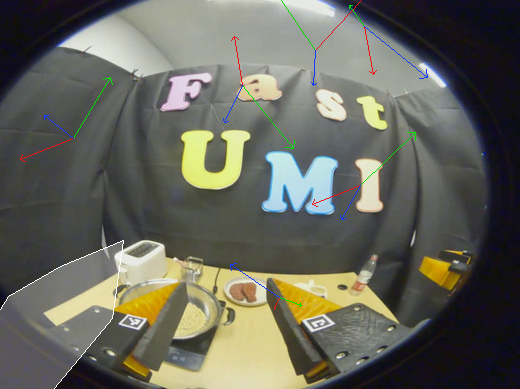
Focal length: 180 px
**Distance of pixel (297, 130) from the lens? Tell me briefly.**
Roughly 77.3 centimetres from the viewpoint.

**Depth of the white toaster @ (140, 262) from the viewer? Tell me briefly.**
It's roughly 45.6 centimetres from the lens.

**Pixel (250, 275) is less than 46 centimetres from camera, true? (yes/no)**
No.

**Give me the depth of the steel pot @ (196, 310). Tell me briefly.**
I'd say 40.0 centimetres.

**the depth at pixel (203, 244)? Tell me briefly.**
81.6 centimetres, roughly.

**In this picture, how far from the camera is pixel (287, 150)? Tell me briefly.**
Its depth is about 78.2 centimetres.

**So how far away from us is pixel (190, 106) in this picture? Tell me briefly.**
I'd estimate 75.4 centimetres.

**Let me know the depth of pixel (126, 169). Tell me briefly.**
Pixel (126, 169) sits about 76.6 centimetres away.

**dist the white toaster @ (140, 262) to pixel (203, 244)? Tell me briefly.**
Approximately 38.0 centimetres.

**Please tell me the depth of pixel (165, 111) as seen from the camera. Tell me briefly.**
Somewhere near 75.2 centimetres.

